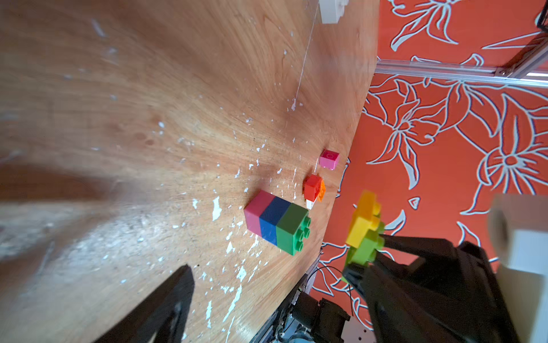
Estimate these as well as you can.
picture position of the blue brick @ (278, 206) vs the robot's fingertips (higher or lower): higher
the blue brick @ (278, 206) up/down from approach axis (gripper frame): down 0.03 m
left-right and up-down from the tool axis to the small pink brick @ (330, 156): right 0.11 m, down 0.07 m
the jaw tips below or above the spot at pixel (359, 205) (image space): below
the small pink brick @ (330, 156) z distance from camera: 0.38 m
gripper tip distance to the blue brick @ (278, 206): 0.10 m
